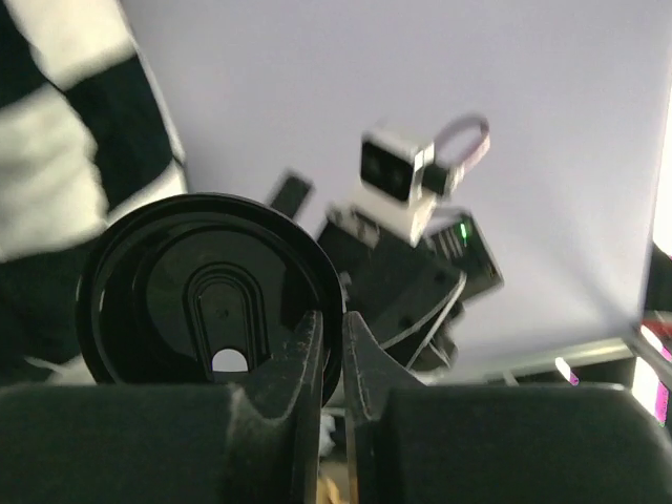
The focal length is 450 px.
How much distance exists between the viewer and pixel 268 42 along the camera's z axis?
68.1cm

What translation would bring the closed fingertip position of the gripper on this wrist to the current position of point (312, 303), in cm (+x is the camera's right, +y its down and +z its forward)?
(-0.8, -0.2, 0.7)

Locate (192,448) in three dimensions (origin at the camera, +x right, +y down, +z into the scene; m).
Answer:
(-0.011, 0.015, 0.033)

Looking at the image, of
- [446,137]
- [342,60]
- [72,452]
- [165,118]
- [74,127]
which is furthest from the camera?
[446,137]

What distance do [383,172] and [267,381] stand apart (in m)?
0.226

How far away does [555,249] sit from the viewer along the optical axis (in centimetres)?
82.9

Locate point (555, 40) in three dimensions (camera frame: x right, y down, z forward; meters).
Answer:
(0.336, -0.323, 0.682)

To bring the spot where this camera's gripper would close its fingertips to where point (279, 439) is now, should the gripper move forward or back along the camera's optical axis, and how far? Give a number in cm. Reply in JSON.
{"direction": "back", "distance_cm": 9.6}

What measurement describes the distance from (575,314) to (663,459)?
3.214 ft

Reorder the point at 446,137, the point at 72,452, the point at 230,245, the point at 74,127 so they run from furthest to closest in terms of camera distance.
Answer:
the point at 446,137 > the point at 74,127 > the point at 230,245 > the point at 72,452

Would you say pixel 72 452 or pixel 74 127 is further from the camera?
pixel 74 127

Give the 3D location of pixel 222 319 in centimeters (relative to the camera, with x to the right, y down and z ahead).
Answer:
(-4.0, 2.4, 16.0)

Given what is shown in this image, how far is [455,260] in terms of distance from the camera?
34.1 cm

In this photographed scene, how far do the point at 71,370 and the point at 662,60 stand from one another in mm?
934

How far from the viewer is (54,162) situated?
1.367ft

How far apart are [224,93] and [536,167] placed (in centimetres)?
52.9

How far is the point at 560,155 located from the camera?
0.756m

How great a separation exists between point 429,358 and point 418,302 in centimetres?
15.4

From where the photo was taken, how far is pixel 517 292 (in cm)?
86.9

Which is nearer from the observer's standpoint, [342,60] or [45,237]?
[45,237]

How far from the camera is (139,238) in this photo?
0.481 feet

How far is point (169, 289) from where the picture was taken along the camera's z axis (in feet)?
0.516

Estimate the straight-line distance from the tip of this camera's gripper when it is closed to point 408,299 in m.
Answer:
0.120

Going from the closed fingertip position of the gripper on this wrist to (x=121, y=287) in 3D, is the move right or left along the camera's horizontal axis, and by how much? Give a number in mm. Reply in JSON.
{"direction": "left", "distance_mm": 72}

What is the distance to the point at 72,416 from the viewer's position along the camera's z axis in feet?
0.109

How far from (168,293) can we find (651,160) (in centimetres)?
86.4

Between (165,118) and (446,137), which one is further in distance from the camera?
(446,137)
